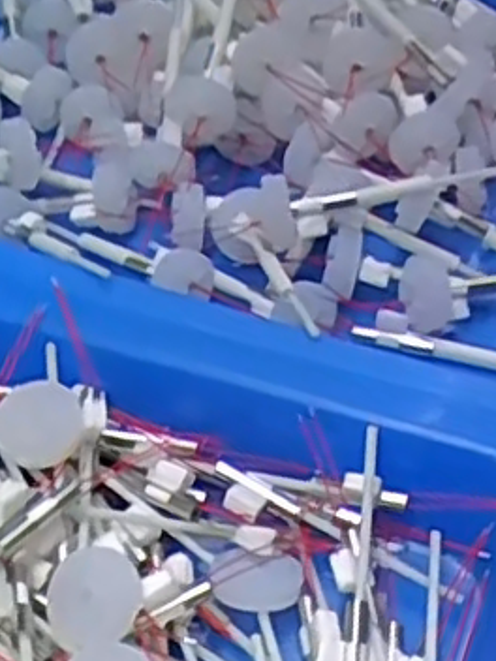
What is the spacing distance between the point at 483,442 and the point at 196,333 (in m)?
0.078

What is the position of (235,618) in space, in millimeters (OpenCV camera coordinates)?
(-3, 64, 229)

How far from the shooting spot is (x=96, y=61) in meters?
0.360

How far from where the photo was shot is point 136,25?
1.161 ft

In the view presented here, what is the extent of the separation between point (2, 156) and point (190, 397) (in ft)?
0.352

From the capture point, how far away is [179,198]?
320 millimetres

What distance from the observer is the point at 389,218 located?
310mm

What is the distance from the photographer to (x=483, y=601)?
24.0cm

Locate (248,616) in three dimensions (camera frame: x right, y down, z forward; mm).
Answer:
(0, 64, 228)

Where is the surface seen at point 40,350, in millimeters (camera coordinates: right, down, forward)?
(-51, 5, 264)

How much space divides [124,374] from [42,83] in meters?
0.142

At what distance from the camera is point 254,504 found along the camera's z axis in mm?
240

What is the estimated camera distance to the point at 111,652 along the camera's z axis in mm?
208

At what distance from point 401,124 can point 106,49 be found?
0.103 metres

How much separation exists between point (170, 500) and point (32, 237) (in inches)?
4.10

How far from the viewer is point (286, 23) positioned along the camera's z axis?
0.345 meters

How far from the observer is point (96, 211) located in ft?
1.065

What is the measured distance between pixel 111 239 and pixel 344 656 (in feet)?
0.531
